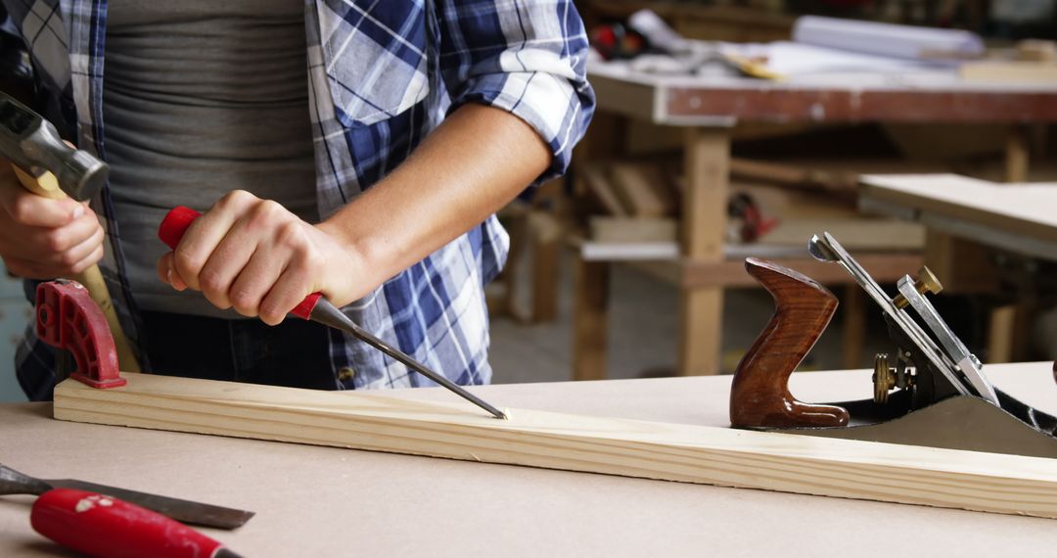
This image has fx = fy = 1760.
Checking the red clamp against the wooden leg of table at pixel (704, 247), the farther from the camera turns out to be the wooden leg of table.
From the lens, the surface at (118, 132) is about 1.50 m away.
The distance between the lens and the surface at (300, 359) is 1.51 m.
Comparing the surface at (1024, 221) and the surface at (51, 439), the more distant object is the surface at (1024, 221).
The actual distance between the wooden leg of table at pixel (704, 247) and the red clamp at pixel (78, 332) is close to 1.53 m.
A string stretched from the surface at (51, 439) to the surface at (118, 132) would measure 0.32 m.
The 3D distance between the surface at (300, 359) and the surface at (1024, 221) comes to 0.86 m.
